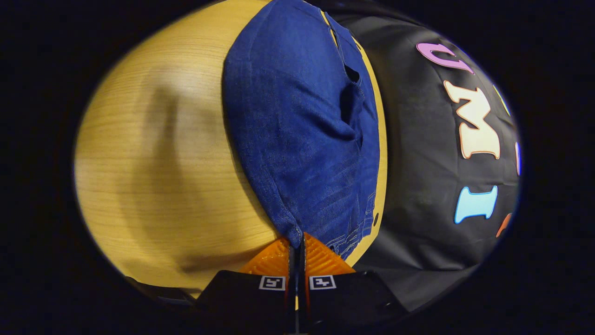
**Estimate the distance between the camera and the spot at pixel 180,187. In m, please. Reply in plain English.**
Close to 0.069 meters.

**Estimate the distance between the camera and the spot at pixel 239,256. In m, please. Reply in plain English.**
Close to 0.095 meters.

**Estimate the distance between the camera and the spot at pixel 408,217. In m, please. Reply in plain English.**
Close to 0.495 meters.

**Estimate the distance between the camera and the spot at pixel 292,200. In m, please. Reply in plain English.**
Close to 0.136 meters.

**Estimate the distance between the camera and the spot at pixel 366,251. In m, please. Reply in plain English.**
Close to 0.626 meters.

